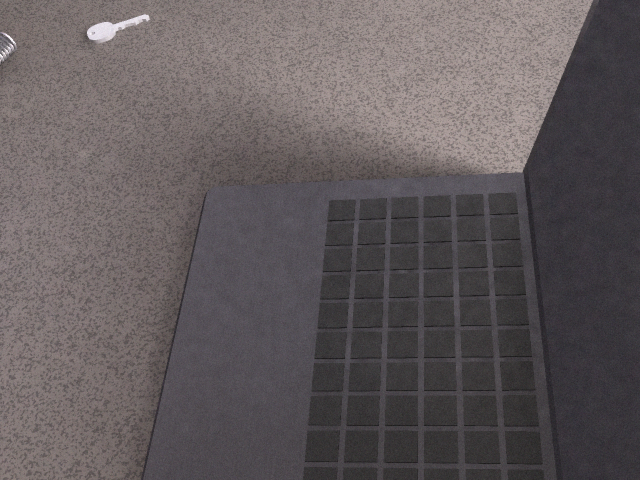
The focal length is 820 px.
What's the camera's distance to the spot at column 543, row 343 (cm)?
About 41.2 cm from the camera.
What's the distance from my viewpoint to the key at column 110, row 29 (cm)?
Somewhere near 66.6 cm.
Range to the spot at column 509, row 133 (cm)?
About 52.9 cm from the camera.
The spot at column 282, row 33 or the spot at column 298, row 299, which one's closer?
The spot at column 298, row 299 is closer.
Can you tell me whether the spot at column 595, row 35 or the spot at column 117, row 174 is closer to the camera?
The spot at column 595, row 35, by the look of it.
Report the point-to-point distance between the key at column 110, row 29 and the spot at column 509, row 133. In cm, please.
The distance is about 34.0 cm.
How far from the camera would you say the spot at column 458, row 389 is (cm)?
The camera is 40.5 cm from the spot at column 458, row 389.
